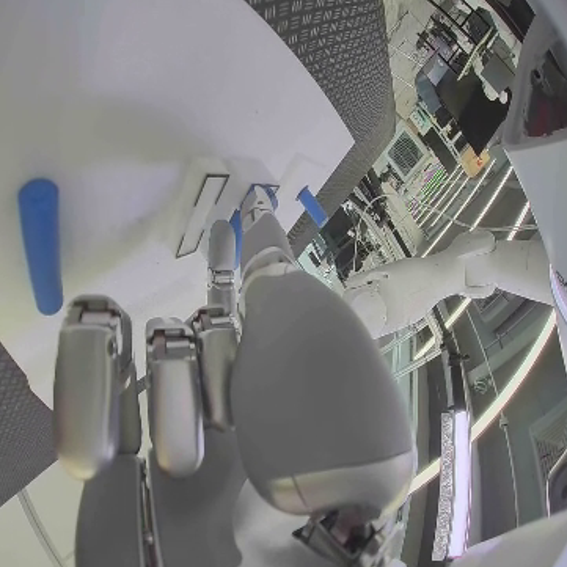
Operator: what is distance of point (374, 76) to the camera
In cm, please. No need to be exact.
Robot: 18
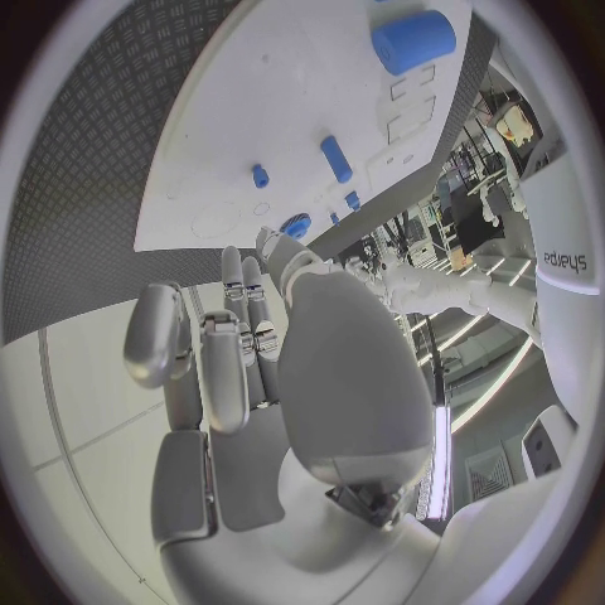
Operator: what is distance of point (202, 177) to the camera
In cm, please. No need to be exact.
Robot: 12
